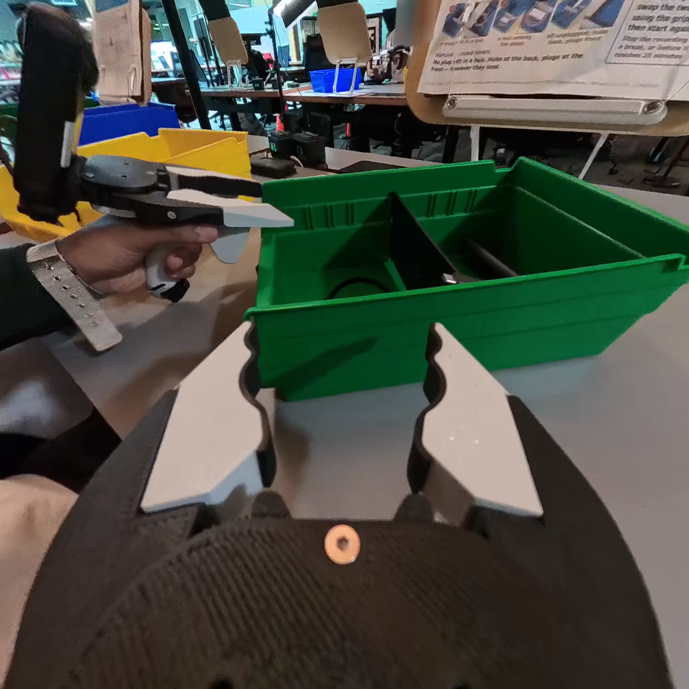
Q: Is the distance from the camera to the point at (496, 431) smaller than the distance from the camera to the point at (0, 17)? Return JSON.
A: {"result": true}
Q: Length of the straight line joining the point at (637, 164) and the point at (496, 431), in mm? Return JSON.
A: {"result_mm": 4271}
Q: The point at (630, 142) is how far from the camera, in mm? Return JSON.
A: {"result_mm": 3307}
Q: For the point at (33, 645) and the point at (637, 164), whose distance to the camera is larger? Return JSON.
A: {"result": "point at (637, 164)"}
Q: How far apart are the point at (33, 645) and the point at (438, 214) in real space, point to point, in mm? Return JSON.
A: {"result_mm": 376}
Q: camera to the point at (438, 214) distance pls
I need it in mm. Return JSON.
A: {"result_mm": 328}
